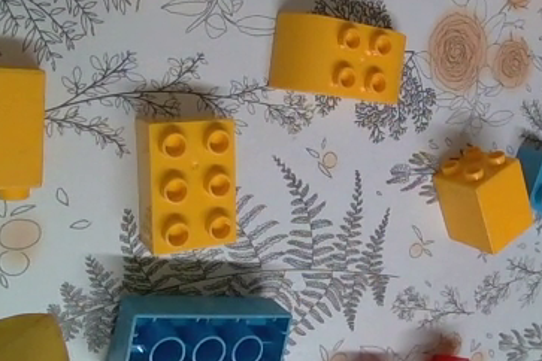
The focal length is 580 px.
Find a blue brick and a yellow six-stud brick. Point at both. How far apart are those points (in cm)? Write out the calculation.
Blue brick: pixel (200, 348), depth ≈ 22.0 cm
Yellow six-stud brick: pixel (185, 187), depth ≈ 20.6 cm
Difference across the image ≈ 6.3 cm
Depth difference = 22.0 - 20.6 = 1.4 cm
Total distance = sqrt(difference across the image^2 + depth difference^2) = sqrt(6.3^2 + 1.4^2) = 6.5 cm
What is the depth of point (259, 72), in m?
0.241
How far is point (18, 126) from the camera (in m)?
0.182
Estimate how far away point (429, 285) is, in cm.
30.6
